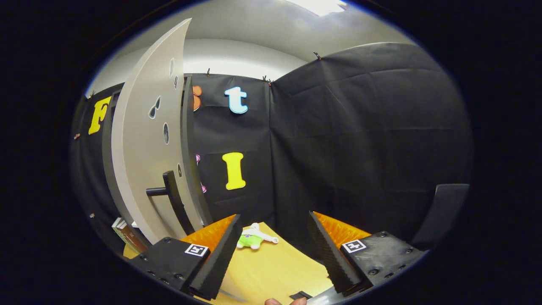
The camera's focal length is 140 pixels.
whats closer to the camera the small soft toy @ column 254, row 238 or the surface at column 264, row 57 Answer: I'd say the small soft toy @ column 254, row 238.
